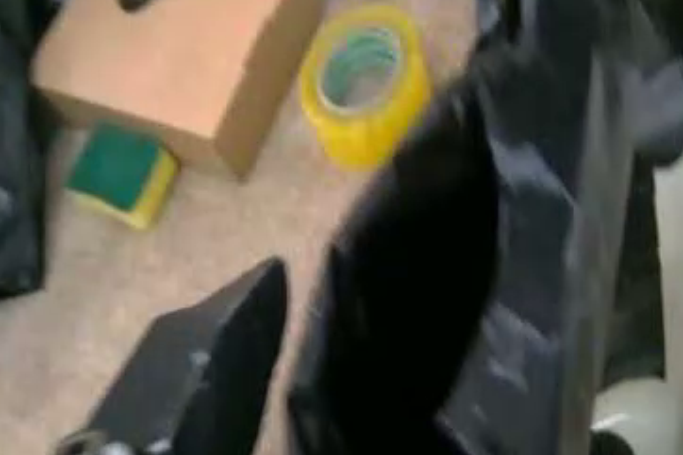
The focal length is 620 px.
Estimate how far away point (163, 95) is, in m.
0.60
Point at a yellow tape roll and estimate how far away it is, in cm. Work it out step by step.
Location: (365, 46)
Opposite edges: (303, 101), (427, 74)
Size in the image = √((427 − 303)² + (101 − 74)²) = 127 px
Real size ≈ 11.9 cm
Distance = focal length × real size / size in the image = 620 × 11.9 / 127 = 58.1 cm
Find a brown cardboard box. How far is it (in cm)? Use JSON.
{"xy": [197, 68], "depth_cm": 60.4}
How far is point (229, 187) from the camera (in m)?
0.61
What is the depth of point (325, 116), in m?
0.56
